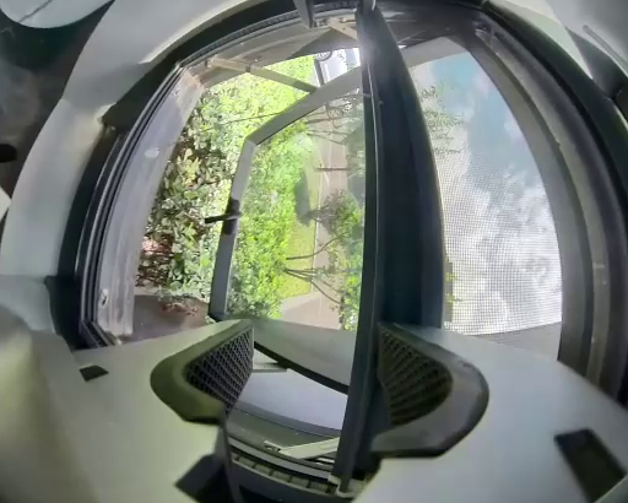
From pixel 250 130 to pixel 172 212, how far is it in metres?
0.550

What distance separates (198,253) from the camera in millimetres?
597

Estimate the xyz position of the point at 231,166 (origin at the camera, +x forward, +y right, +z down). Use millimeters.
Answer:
(709, -357, -359)

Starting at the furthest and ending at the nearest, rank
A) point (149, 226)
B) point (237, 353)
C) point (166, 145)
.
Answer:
point (149, 226) > point (166, 145) > point (237, 353)

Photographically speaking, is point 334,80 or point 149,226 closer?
point 334,80

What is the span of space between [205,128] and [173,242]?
442 millimetres

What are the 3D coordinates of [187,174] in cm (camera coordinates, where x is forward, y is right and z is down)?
(53.1, -43.6, -25.3)

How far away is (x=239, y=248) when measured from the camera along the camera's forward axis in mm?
574

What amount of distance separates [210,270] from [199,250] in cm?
8.3

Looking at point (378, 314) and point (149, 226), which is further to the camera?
point (149, 226)

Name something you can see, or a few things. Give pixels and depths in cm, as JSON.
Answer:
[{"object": "bar", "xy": [382, 163], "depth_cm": 10.1}]

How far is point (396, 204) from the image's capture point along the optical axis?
9.8 centimetres

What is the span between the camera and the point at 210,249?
0.638 metres

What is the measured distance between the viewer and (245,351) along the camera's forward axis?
0.081 m

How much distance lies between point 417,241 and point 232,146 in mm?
858

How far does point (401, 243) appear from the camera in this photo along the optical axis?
96mm

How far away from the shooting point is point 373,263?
9.8 cm

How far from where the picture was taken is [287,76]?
1.227 ft
